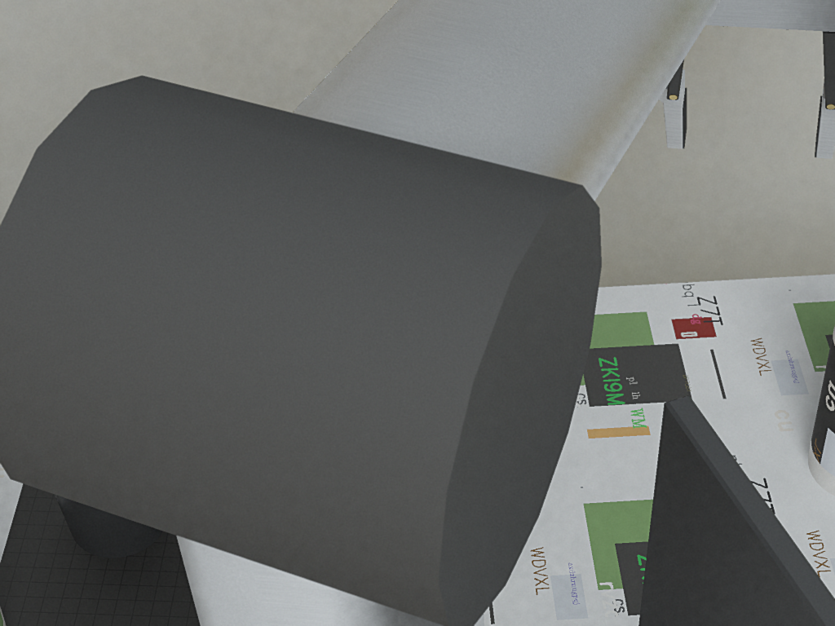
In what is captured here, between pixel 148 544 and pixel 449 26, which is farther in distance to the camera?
pixel 148 544

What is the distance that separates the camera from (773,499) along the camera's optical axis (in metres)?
0.971

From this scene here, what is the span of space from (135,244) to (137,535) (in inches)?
22.49

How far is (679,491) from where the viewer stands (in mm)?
499

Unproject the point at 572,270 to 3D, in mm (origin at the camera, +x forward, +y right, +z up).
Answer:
(421, 38, 10)

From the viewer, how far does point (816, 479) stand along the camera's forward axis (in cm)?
97.8

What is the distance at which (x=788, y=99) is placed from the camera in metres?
1.423

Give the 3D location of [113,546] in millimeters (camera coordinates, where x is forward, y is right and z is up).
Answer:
(938, -164, -127)

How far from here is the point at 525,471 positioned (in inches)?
16.97

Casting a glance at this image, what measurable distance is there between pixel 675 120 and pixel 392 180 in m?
0.653

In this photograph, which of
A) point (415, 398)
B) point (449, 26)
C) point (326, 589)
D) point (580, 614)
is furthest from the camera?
point (580, 614)

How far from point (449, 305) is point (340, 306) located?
24 mm

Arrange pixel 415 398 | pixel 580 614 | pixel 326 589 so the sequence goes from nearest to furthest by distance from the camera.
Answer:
pixel 415 398, pixel 326 589, pixel 580 614

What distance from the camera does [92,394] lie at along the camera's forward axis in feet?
1.291

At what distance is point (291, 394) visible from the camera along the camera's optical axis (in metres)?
0.376

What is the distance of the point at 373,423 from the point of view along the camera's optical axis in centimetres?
37.0

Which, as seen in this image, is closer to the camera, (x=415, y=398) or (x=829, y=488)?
(x=415, y=398)

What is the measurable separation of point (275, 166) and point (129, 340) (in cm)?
5.2

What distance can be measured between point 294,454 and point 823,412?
24.54 inches

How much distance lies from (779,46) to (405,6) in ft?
3.091

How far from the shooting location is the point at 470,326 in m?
0.367

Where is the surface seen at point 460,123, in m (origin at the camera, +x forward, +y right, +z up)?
(0.445, 0.011, 0.049)
